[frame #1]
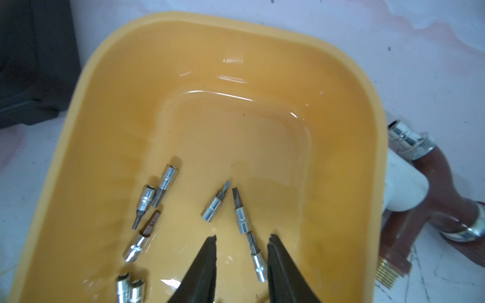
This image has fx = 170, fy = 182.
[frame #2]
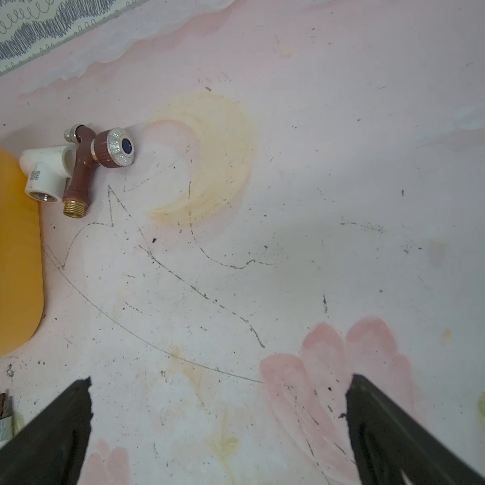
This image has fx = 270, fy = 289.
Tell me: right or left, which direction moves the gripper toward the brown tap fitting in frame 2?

left

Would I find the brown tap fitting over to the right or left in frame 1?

right

